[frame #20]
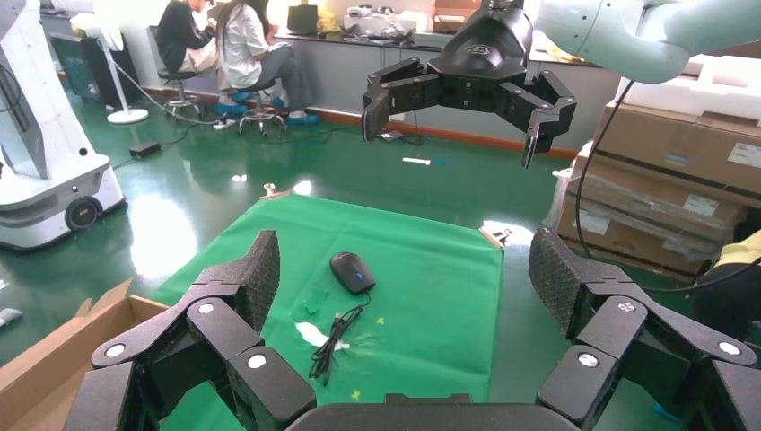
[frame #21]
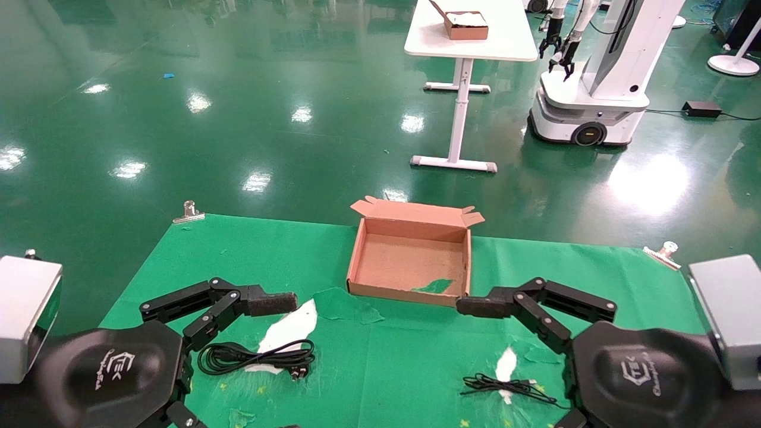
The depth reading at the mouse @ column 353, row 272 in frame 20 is 72cm.
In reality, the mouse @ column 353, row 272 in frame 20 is 6cm wide.
